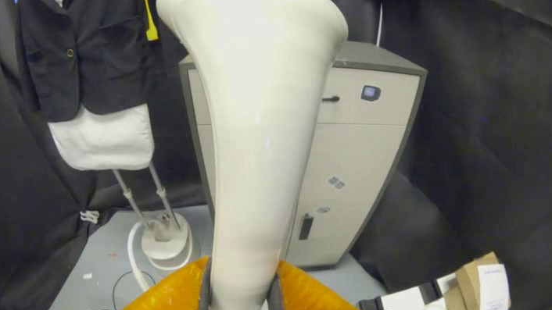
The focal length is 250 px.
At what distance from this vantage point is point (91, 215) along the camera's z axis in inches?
52.61

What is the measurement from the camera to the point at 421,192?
87.2 cm

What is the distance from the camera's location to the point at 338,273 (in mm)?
1114

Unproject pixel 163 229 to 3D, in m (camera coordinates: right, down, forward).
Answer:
(-0.511, 0.395, 1.029)

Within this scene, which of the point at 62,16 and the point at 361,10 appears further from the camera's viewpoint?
the point at 361,10

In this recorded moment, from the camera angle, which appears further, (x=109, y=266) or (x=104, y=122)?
(x=109, y=266)

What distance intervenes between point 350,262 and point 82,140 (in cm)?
132.3

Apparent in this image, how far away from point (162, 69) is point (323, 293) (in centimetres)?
62.8

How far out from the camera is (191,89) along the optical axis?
478 millimetres

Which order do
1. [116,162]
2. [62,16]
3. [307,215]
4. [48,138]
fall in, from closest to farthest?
1. [62,16]
2. [116,162]
3. [307,215]
4. [48,138]

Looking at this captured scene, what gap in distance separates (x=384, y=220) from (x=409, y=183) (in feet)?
0.760

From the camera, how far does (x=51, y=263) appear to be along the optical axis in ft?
3.078

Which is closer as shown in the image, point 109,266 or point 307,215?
point 307,215

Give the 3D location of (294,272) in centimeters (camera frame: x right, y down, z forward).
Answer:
(1.2, 7.1, 12.0)

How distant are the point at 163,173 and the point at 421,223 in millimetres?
1326

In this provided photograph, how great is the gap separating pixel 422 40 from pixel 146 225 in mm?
1413

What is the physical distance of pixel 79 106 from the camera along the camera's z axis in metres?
0.464

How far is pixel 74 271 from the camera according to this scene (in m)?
0.981

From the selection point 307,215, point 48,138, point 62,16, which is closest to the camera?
point 62,16

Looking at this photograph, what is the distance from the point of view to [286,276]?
116 mm

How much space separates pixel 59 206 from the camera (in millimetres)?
1093

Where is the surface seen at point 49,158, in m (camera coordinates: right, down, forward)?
(-1.283, 0.019, 1.004)

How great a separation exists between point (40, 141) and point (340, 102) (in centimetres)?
147.5
